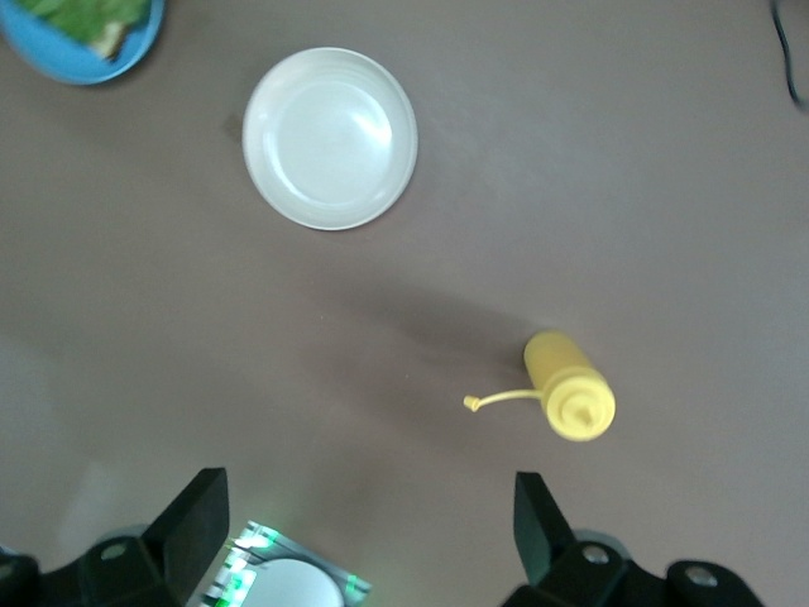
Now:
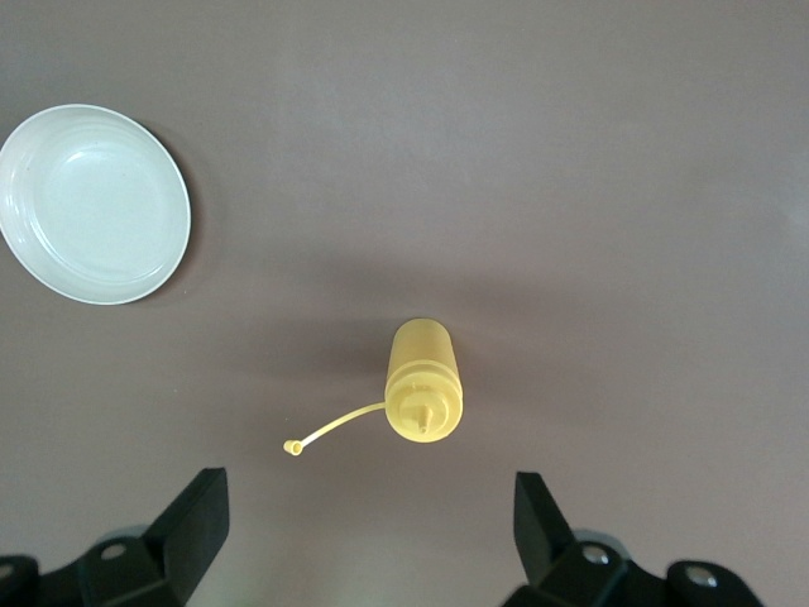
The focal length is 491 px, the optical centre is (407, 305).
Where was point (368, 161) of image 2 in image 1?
[570, 186]
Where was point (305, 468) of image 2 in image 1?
[403, 422]
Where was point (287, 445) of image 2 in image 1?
[468, 401]
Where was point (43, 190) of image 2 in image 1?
[289, 110]
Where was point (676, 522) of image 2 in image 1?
hidden
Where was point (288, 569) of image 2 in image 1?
[349, 503]
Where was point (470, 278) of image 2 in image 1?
[612, 314]
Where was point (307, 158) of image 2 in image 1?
[520, 165]
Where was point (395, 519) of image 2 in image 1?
[460, 493]
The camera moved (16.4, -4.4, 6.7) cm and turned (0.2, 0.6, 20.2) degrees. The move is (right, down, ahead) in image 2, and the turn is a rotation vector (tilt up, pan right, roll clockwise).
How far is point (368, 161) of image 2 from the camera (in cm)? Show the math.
In image 1: (570, 186)
Lens distortion: small
Corrected for the turn = (570, 186) rotated by (-0.2, -0.6, -20.2) degrees = (514, 140)
Shift in x = 514 - 368 = 146 px
Pixels from centre = 514 - 407 = 107 px
Depth = (focal length * move right - pixels from centre * move ahead) / shift = (491 * 16.4 - 107 * 6.7) / 146 = (8052.4 - 716.9) / 146 = 7335.5 / 146 = 50.2 cm
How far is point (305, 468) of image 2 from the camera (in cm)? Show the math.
In image 1: (403, 422)
Lens distortion: small
Corrected for the turn = (403, 422) rotated by (-0.2, -0.6, -20.2) degrees = (439, 419)
Shift in x = 439 - 305 = 134 px
Pixels from centre = 439 - 407 = 32 px
Depth = (focal length * move right - pixels from centre * move ahead) / shift = (491 * 16.4 - 32 * 6.7) / 134 = (8052.4 - 214.4) / 134 = 7838 / 134 = 58.5 cm
